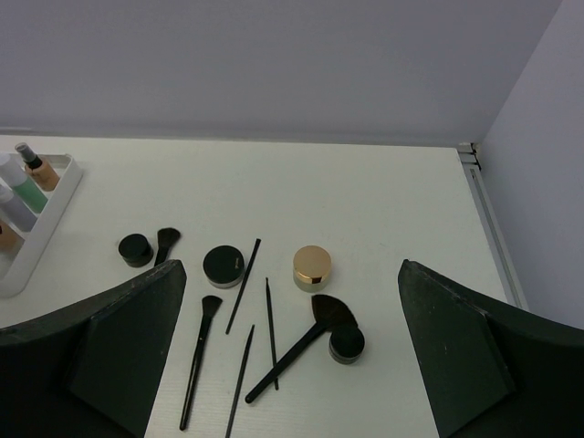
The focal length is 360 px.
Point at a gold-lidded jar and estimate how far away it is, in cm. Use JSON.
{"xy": [313, 264], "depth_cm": 51.7}
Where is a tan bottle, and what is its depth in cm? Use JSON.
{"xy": [37, 168], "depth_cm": 61.0}
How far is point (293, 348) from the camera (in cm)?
48.4
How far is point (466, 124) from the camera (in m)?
0.712
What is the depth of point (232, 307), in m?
0.524
